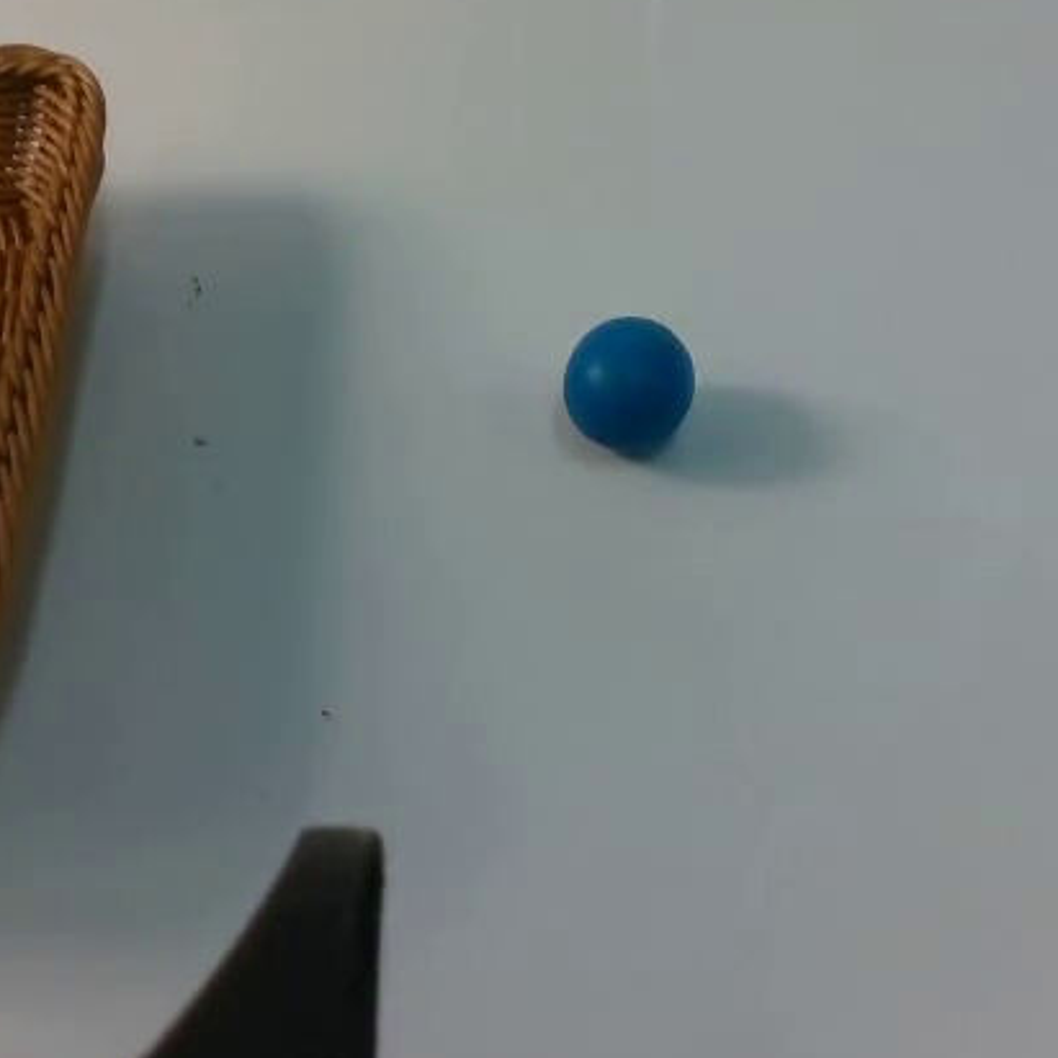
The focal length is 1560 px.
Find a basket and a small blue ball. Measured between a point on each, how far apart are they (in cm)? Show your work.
Basket: at (11, 451), depth ≈ 44.3 cm
Small blue ball: at (626, 387), depth ≈ 48.5 cm
Gap in the image plane ≈ 18.0 cm
Depth gap = 48.5 - 44.3 = 4.2 cm
Straight-line distance = sqrt(gap in the image plane^2 + depth gap^2) = sqrt(18.0^2 + 4.2^2) = 18.5 cm
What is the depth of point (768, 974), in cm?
39.0
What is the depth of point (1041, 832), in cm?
41.2
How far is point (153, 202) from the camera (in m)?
0.594
